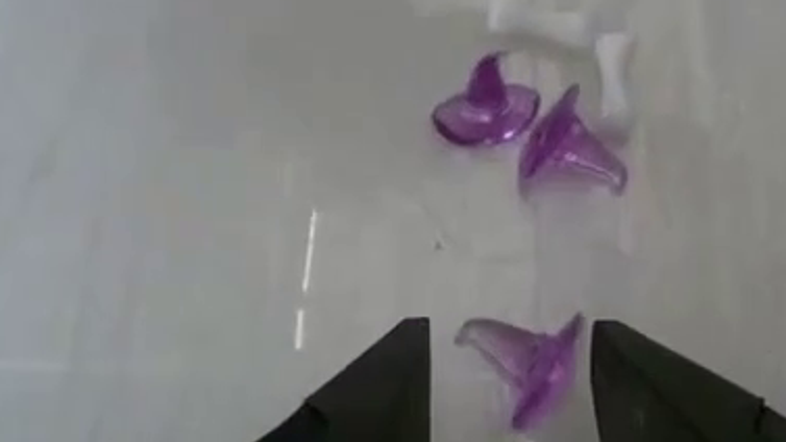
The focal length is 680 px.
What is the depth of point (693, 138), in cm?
15.1
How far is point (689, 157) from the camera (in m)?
0.15
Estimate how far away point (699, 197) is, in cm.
14.6
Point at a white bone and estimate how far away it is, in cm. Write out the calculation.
Position in the image: (563, 28)
Edge pixels: (488, 12), (593, 31)
Apparent span = √((593 − 488)² + (31 − 12)²) = 107 px
Physical span ≈ 2.6 cm
Depth = focal length × physical span / apparent span = 680 × 2.6 / 107 = 16.5 cm
